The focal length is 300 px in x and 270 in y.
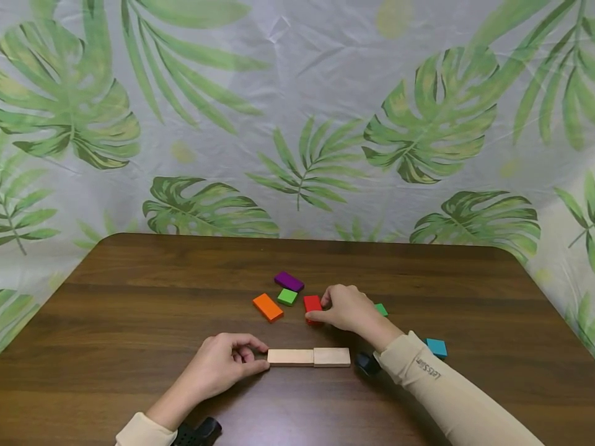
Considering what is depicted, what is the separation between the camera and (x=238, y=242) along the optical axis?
2.385 ft

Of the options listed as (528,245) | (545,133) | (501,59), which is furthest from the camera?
(528,245)

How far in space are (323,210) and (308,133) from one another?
204mm

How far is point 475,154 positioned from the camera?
21.38 inches

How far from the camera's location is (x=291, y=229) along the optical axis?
71.1cm

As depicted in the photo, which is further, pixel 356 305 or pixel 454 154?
pixel 454 154

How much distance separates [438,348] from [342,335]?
6.45 inches

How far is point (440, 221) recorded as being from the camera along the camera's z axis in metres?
0.673

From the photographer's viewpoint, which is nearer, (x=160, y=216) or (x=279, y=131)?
(x=279, y=131)

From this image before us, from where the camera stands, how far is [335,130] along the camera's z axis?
512 millimetres

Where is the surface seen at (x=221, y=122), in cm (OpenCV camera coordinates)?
(-12.9, -19.1, 52.0)

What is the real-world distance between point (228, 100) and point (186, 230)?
1.224 ft

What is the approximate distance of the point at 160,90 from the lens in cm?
49.2

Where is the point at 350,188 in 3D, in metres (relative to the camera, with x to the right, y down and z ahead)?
(0.109, -0.078, 0.613)

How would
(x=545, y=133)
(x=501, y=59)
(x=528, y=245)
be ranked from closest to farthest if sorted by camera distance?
(x=501, y=59) → (x=545, y=133) → (x=528, y=245)

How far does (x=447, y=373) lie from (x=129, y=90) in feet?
2.170

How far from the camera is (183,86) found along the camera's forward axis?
0.481 m

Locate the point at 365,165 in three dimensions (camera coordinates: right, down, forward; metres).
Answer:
(0.130, -0.122, 0.569)

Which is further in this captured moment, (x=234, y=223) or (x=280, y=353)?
(x=234, y=223)

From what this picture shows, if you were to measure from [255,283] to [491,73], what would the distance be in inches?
22.51

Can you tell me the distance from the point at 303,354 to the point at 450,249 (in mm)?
498

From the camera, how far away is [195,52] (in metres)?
0.443

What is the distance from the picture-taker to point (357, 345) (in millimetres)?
498
